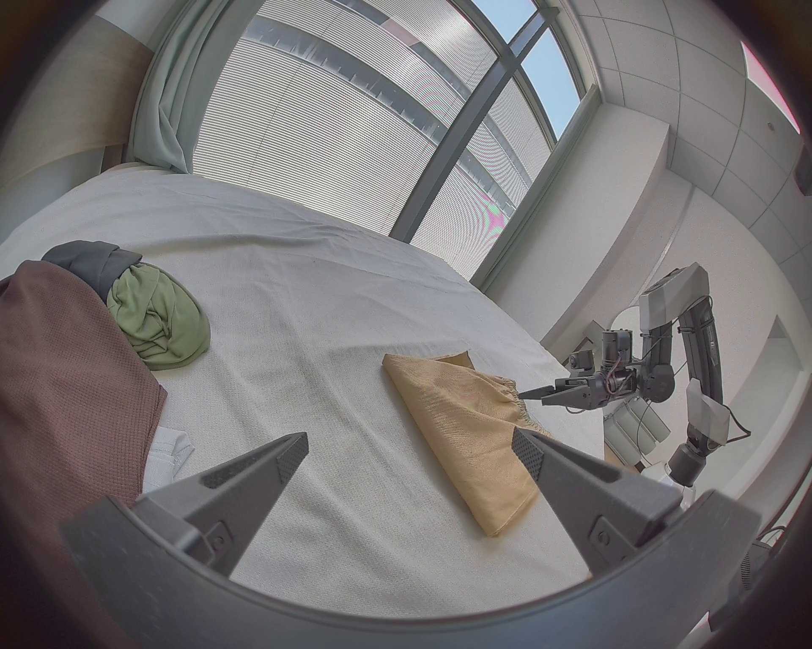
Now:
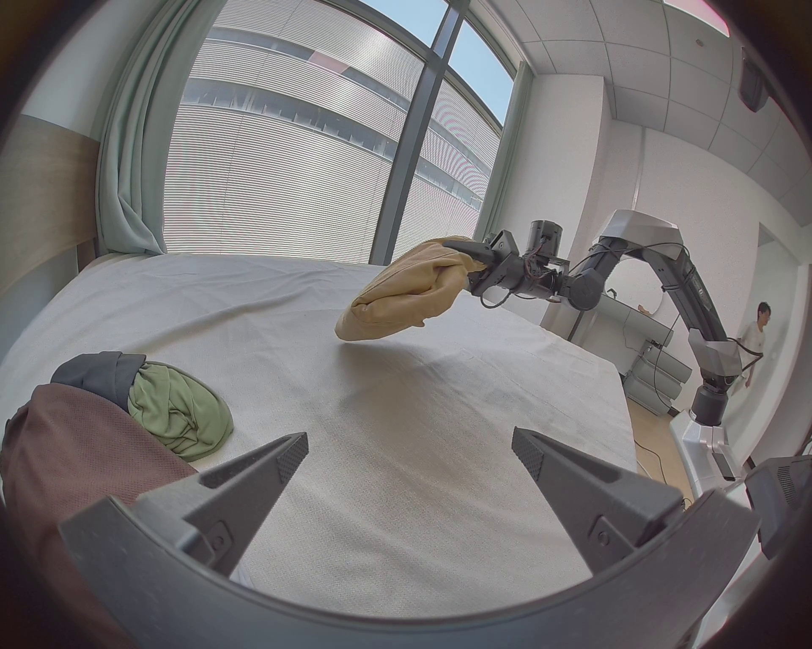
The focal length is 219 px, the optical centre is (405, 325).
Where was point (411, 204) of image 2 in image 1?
[446, 189]
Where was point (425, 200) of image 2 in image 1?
[459, 193]
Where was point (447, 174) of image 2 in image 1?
[488, 173]
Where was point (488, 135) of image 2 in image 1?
[540, 146]
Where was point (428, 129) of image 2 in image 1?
[481, 124]
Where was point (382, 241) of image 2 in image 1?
[407, 220]
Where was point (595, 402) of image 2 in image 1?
[576, 429]
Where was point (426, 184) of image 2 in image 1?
[465, 177]
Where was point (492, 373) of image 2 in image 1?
[485, 370]
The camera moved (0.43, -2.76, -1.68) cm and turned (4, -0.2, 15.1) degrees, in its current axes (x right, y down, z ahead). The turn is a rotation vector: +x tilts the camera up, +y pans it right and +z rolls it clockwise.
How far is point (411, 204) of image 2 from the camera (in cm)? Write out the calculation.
Match in image 1: (446, 189)
Lens distortion: too large to triangulate
Estimated depth ≈ 142.2 cm
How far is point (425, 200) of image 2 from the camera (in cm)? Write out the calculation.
Match in image 1: (459, 193)
Lens distortion: too large to triangulate
Estimated depth ≈ 147.2 cm
